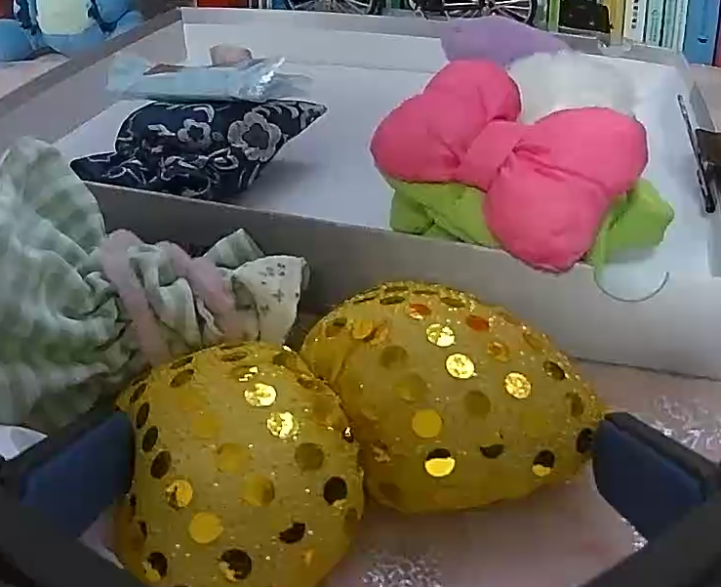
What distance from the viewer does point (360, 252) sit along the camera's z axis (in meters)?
0.194

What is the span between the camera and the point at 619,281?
0.606 ft

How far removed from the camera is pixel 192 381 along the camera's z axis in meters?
0.134

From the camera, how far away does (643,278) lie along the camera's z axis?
18.3cm

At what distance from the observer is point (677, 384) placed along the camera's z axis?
0.193 m

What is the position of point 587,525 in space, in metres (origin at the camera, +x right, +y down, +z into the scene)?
(0.052, 0.054, 0.157)

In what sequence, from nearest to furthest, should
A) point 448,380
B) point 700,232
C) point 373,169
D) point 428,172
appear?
point 448,380
point 428,172
point 700,232
point 373,169

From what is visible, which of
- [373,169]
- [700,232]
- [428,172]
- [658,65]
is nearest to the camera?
[428,172]

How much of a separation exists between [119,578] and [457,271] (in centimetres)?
13.7

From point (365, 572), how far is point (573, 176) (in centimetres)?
10.4

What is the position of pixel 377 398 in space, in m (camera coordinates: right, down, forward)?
(0.003, 0.020, 0.137)

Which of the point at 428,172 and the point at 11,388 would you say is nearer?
the point at 11,388

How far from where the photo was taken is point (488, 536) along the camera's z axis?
15.7 cm

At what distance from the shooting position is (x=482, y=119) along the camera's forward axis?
0.181 meters

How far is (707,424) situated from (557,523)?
0.056m

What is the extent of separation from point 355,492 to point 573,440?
0.044m

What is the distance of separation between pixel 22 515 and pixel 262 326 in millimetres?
106

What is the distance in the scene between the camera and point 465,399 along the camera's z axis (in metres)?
0.135

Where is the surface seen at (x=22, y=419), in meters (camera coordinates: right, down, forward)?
(-0.074, 0.028, 0.146)

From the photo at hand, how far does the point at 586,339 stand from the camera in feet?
0.635

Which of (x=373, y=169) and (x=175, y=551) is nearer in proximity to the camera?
(x=175, y=551)

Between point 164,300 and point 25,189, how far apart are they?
40mm

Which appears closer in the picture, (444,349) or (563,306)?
(444,349)
